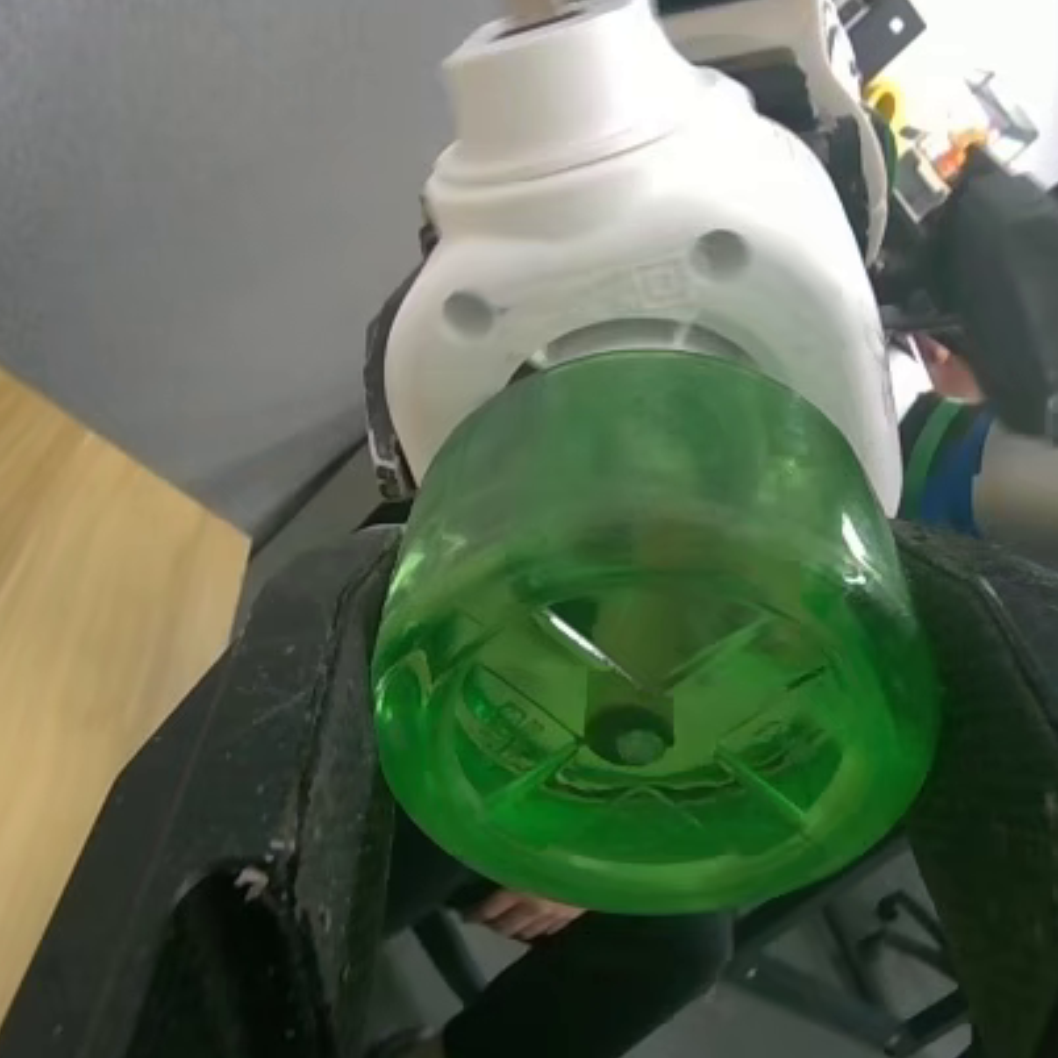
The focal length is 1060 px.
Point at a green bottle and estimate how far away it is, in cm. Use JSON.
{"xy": [656, 688], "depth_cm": 7.9}
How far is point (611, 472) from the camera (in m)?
0.079
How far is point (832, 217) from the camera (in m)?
0.106
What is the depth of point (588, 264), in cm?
10.1
